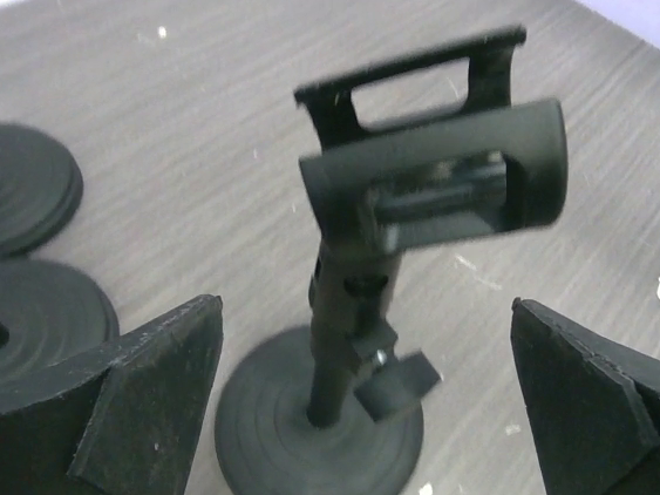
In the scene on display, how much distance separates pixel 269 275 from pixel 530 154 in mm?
259

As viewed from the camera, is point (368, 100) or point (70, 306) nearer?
point (70, 306)

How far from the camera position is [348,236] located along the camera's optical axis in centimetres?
10.1

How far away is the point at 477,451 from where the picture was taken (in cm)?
27.8

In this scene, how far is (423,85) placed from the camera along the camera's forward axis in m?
0.444

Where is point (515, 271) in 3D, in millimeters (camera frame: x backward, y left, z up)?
(-345, -130, -17)

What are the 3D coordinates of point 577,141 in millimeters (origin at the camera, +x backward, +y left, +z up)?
(-421, -215, 92)

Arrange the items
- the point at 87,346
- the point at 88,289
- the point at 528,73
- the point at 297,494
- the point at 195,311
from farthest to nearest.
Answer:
the point at 528,73 > the point at 88,289 > the point at 87,346 > the point at 297,494 > the point at 195,311

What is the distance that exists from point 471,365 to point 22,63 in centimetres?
40.8

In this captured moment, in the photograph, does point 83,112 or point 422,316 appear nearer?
point 422,316

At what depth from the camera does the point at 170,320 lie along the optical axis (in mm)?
125

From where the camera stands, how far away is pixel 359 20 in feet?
1.596

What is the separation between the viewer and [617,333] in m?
0.323

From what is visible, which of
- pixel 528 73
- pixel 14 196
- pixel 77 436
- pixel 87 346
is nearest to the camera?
pixel 77 436

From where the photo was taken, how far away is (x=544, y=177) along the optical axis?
86 mm

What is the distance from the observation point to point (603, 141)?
424 millimetres

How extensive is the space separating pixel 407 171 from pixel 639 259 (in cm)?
34.4

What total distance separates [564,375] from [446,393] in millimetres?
201

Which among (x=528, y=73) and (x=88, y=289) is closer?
(x=88, y=289)

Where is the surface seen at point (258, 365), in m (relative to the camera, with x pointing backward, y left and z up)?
(-0.289, 0.039, -0.066)

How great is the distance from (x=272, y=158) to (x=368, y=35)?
18.0 cm

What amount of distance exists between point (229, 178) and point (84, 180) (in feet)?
0.315

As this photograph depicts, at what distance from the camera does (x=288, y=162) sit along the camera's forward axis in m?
0.384
